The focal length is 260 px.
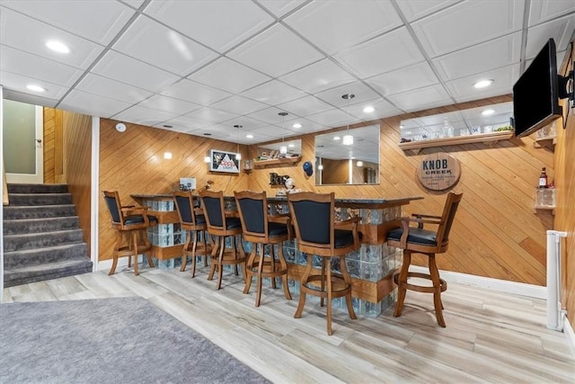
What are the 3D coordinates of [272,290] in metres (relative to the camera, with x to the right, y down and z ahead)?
(-0.18, 1.19, 3.14)

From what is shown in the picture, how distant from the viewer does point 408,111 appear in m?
3.90

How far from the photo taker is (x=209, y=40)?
2.07m

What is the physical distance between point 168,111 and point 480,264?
480 centimetres

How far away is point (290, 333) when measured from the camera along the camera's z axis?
220 centimetres

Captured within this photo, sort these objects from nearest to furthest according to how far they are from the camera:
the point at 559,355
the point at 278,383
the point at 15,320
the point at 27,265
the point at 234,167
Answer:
the point at 278,383
the point at 559,355
the point at 15,320
the point at 27,265
the point at 234,167

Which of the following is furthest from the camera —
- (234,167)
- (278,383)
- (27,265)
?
(234,167)

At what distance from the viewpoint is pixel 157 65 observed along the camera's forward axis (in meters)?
2.47

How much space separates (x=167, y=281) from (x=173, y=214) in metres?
1.14

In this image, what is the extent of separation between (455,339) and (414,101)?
2.75 meters

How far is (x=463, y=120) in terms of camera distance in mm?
3707

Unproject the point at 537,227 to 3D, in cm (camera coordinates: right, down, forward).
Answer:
(293, 42, 305)

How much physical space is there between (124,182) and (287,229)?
325 centimetres

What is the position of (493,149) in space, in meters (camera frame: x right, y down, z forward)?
(2.62, -0.54, 3.32)

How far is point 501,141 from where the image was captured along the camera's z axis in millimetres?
3264

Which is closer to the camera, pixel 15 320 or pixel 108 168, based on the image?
pixel 15 320

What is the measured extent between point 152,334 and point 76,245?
116 inches

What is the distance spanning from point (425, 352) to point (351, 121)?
348 centimetres

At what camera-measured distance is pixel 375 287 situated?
245 cm

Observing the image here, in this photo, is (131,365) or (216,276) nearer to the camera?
(131,365)

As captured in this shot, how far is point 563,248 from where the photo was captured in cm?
233

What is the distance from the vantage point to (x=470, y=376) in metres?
1.70

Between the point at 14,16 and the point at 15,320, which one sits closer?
the point at 14,16
